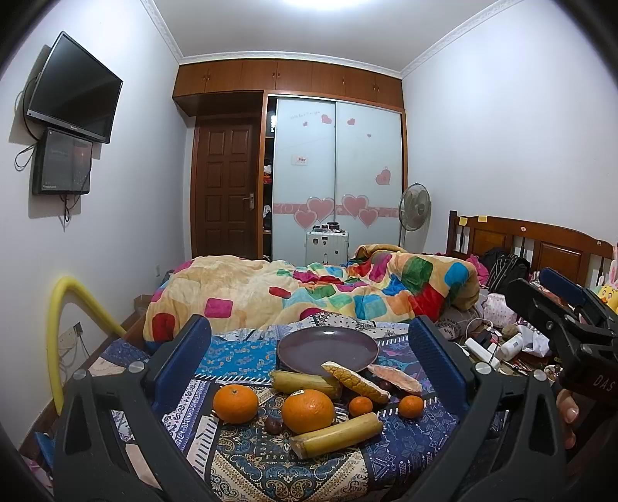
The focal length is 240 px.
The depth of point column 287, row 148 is 2185 mm.
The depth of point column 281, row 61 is 1940 mm.
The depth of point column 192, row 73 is 1800 mm.
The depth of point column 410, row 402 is 256 mm.
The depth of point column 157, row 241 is 1914 mm.
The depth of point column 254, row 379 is 357 mm.
